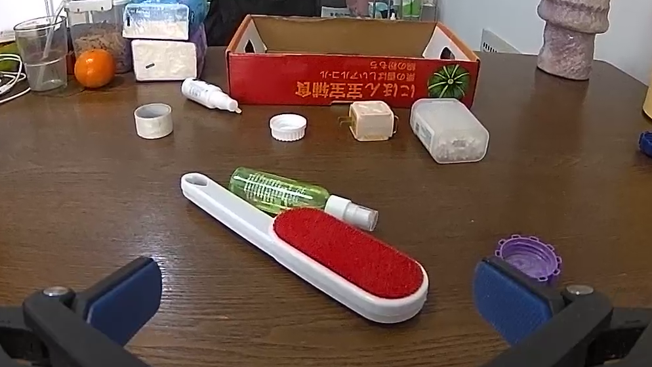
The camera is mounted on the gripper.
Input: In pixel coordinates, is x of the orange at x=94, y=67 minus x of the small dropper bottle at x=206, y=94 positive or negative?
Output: negative
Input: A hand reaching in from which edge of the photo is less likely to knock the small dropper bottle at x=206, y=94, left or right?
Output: right
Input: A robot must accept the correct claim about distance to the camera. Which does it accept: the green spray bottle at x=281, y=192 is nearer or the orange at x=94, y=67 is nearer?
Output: the green spray bottle is nearer
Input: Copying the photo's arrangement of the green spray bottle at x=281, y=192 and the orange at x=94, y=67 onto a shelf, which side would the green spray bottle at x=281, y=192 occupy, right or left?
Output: right
